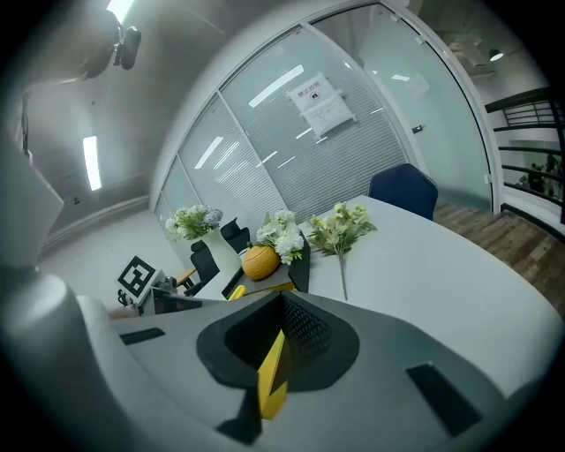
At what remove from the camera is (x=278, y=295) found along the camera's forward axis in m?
0.10

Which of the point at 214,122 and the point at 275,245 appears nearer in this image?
the point at 275,245

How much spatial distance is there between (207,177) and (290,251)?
166.0 centimetres

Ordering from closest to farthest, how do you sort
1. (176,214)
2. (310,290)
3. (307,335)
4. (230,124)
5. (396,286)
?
(307,335)
(396,286)
(310,290)
(176,214)
(230,124)

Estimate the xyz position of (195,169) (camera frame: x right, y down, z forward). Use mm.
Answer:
(-1169, -748, 1540)

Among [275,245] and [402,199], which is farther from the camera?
[402,199]

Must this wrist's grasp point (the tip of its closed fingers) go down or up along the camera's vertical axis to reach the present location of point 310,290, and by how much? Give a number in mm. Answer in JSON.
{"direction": "down", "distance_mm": 96}

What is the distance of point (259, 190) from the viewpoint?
1.28 m

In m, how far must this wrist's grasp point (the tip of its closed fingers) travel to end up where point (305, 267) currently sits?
0.25

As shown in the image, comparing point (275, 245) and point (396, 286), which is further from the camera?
point (275, 245)

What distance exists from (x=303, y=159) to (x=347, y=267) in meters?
0.99

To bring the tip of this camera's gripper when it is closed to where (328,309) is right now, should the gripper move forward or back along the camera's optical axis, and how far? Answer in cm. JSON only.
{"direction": "back", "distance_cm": 3.6}

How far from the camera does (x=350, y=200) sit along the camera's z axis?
2.430 ft

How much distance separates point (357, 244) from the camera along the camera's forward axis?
340 millimetres

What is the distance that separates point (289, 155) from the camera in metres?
1.06

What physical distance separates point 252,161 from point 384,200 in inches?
45.04

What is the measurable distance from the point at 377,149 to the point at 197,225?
1.21 metres

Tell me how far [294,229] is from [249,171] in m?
1.10

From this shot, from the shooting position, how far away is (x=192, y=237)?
406 mm

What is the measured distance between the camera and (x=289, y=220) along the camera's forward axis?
0.37 meters

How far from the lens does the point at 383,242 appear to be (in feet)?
0.92

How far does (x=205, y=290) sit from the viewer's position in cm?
62.7

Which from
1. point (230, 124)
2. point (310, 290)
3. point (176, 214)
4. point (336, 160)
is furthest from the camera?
point (230, 124)

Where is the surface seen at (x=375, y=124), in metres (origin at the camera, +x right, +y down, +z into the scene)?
(0.688, -0.748, 0.722)

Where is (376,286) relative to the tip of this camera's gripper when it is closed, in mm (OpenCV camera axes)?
(173, 55, 88)

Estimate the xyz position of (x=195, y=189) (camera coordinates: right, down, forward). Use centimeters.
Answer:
(-123.3, -51.2, 167.1)

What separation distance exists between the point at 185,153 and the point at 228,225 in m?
1.34
